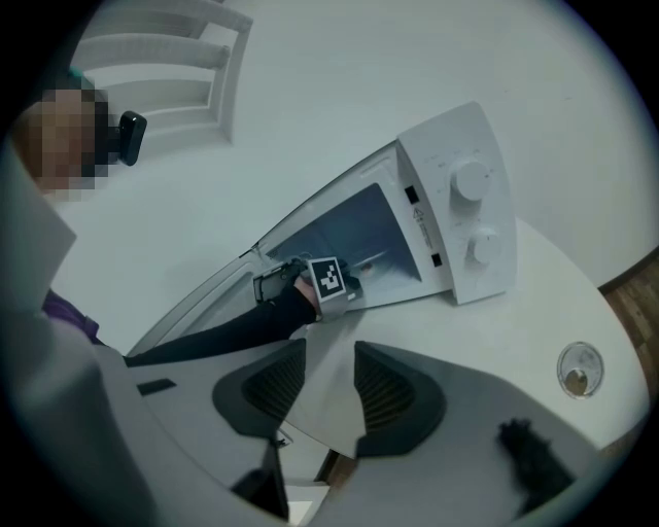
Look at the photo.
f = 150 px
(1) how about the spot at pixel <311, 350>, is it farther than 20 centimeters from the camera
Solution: yes
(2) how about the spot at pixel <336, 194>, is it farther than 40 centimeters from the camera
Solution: no
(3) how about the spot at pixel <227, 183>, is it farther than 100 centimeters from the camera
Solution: no
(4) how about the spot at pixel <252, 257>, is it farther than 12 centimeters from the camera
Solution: yes
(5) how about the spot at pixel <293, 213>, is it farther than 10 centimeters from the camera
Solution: yes
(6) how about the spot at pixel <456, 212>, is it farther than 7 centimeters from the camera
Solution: yes
